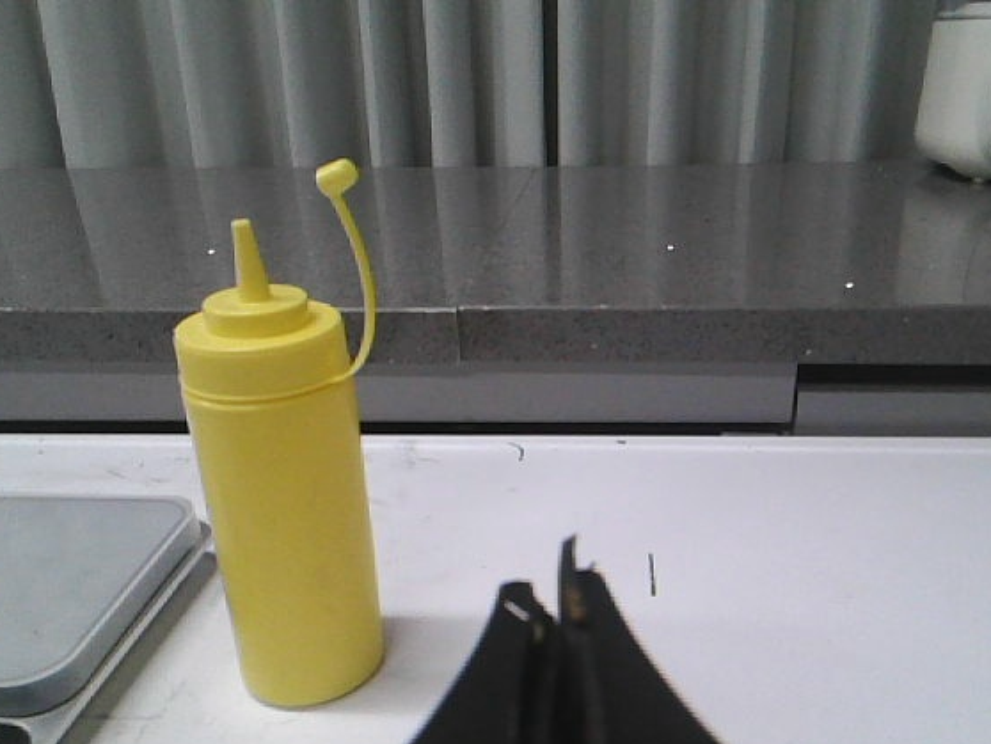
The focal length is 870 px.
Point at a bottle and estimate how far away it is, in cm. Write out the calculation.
Position in the image: (265, 364)
Edges: (192, 436), (359, 432)
Apparent size = √((359 − 192)² + (436 − 432)²) = 167 px
Actual size ≈ 6.1 cm
Distance = focal length × actual size / apparent size = 870 × 6.1 / 167 = 31.8 cm
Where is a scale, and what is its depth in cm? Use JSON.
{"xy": [75, 572], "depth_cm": 40.6}
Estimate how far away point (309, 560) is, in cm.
34.5
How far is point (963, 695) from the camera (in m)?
0.369
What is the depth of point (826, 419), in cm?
60.2
